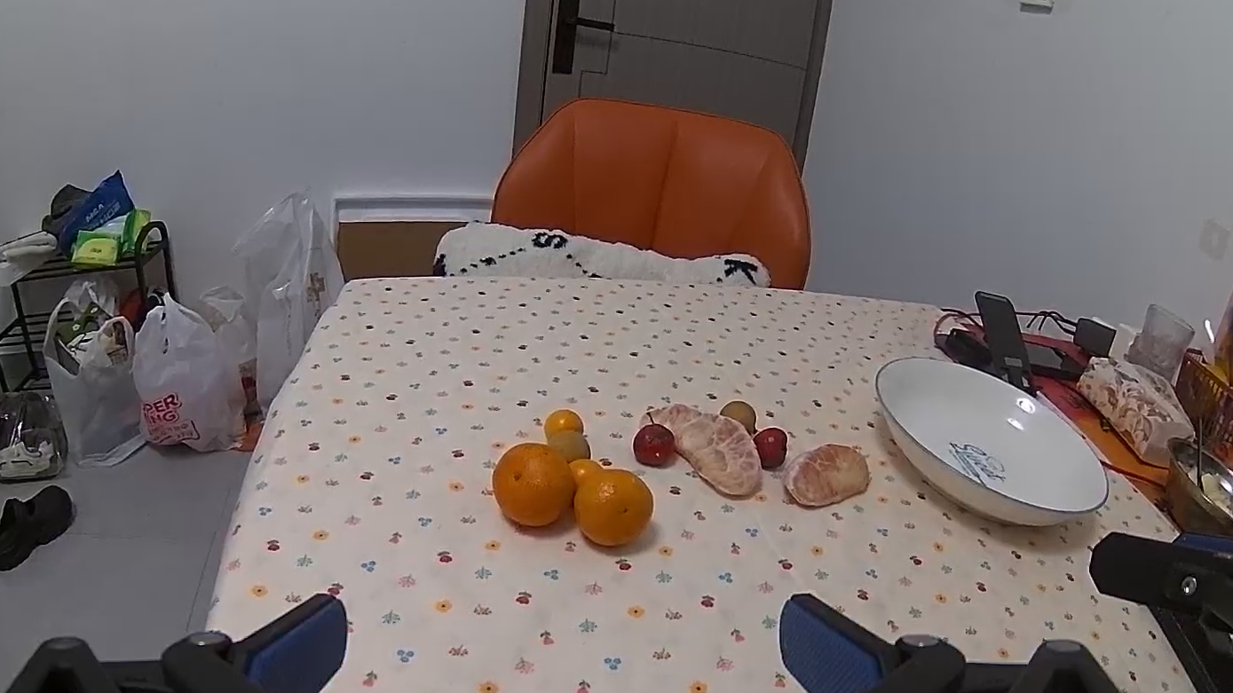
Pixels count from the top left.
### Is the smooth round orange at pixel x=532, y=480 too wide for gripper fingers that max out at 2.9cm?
yep

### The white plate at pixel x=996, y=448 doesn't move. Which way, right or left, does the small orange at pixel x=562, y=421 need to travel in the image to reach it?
right

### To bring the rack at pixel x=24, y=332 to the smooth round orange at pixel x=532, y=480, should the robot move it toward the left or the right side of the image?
right

